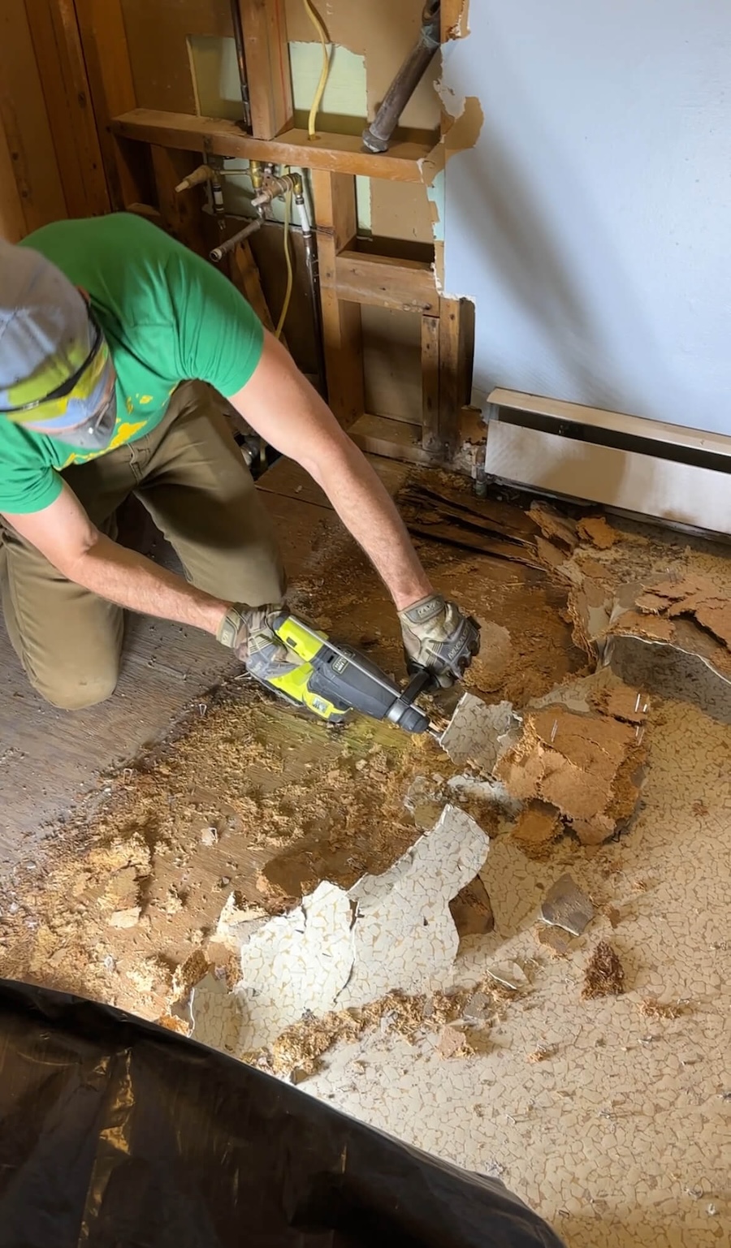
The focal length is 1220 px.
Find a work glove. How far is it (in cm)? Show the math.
Location: (439, 639)
Endpoints: (419, 601), (459, 679)
Apparent span = sqrt((459 - 419)^2 + (679 - 601)^2) = 88 px
Actual span ≈ 14.0 cm
Depth = focal length * actual span / apparent span = 1220 * 14.0 / 88 = 194.1 cm
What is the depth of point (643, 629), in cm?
195.4
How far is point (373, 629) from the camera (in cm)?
215.2
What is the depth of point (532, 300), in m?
2.115
